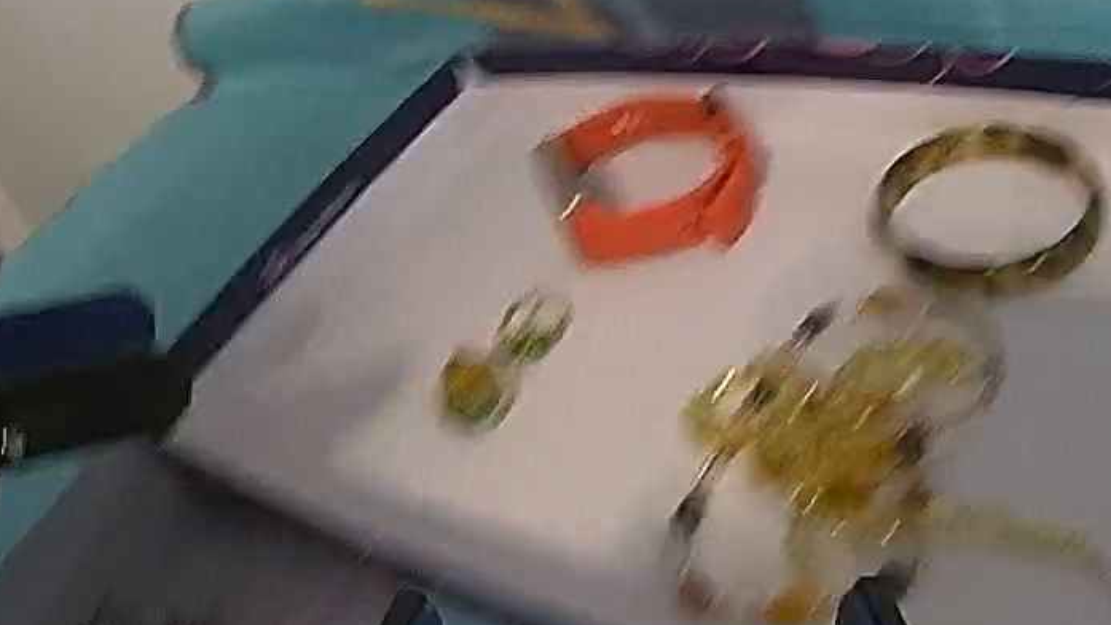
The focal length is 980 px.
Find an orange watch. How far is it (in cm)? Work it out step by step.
Pixel: (719, 208)
Edge pixels: (550, 192), (756, 159)
Apparent size = sqrt((756 - 550)^2 + (192 - 159)^2) = 209 px
Real size: about 5.8 cm
Distance from the camera = focal length * real size / apparent size = 980 * 5.8 / 209 = 27.2 cm
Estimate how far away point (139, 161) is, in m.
0.50
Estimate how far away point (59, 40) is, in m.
0.75
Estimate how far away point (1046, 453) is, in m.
0.19
